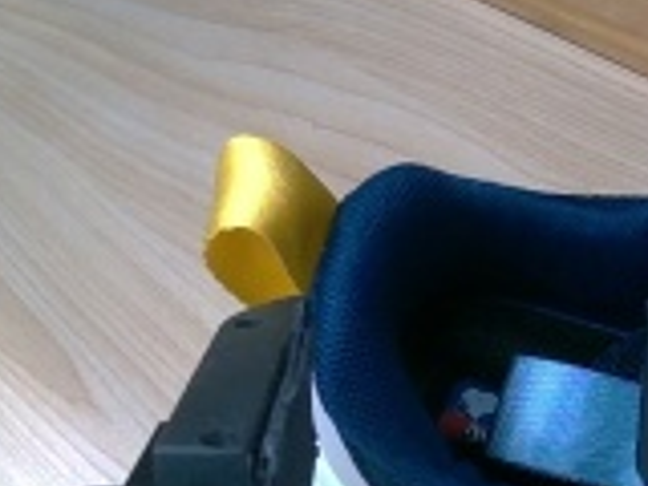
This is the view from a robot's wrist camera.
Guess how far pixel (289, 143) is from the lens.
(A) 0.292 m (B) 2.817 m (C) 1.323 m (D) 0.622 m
A
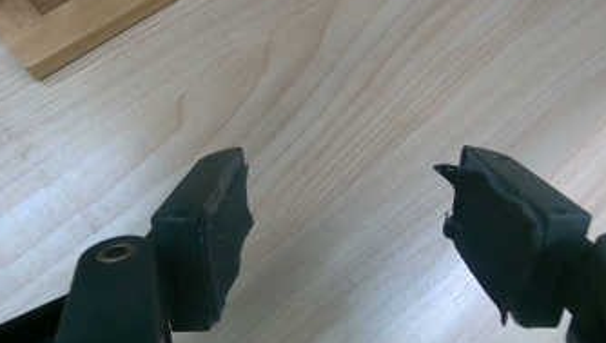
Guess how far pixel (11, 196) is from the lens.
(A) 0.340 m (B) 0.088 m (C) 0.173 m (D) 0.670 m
C
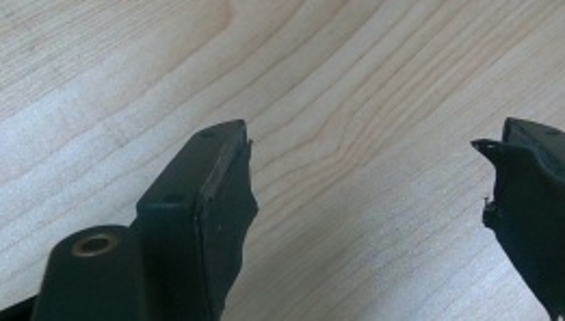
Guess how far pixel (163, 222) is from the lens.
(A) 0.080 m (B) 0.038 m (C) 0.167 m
A
